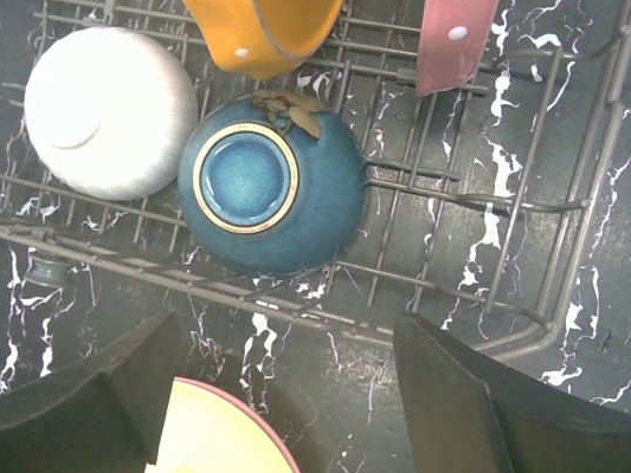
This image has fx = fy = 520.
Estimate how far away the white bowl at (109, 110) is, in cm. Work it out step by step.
Physical size ~ 10.7 cm
Edge pixels: (76, 189), (140, 34)
Size in pixels = sqrt((140 - 76)**2 + (189 - 34)**2) = 168 px
Depth = focal length * physical size / size in pixels = 520 * 10.7 / 168 = 33.1 cm
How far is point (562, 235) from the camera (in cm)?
31.2
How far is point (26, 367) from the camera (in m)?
0.413
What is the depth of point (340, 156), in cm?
28.5
